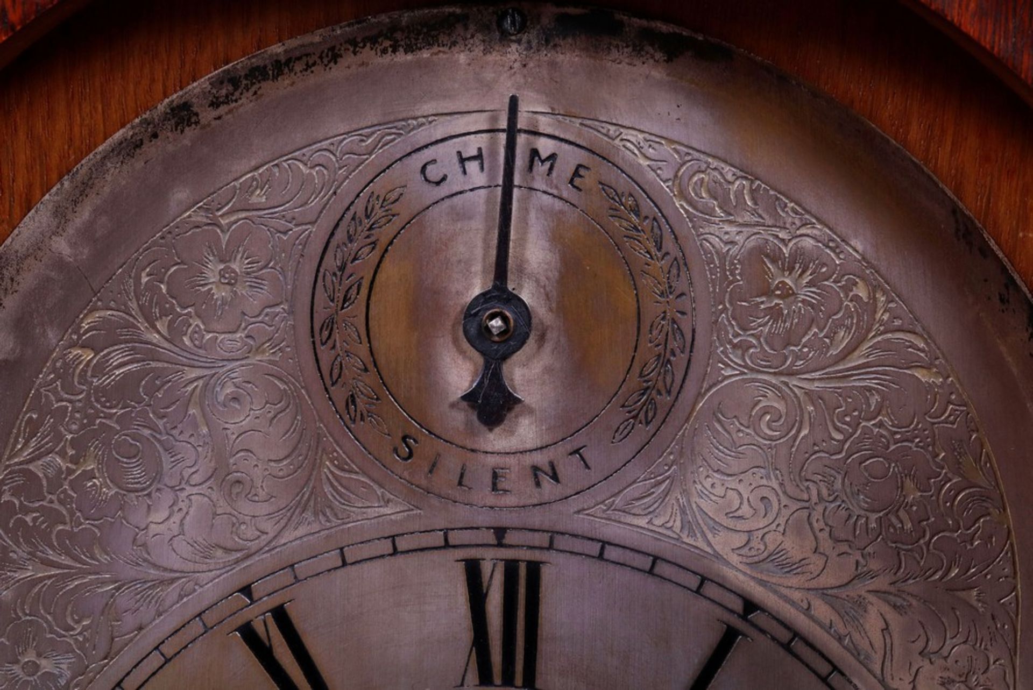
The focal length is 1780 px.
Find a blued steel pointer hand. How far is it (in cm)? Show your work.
Location: (499, 306)
Edge pixels: (490, 424), (515, 95)
Size in the image = sqrt((515 - 490)^2 + (424 - 95)^2) = 330 px
True size: about 4.3 cm
Depth = focal length * true size / size in the image = 1780 * 4.3 / 330 = 23.2 cm
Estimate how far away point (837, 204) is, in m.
0.23
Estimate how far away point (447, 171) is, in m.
0.23
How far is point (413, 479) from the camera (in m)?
0.23
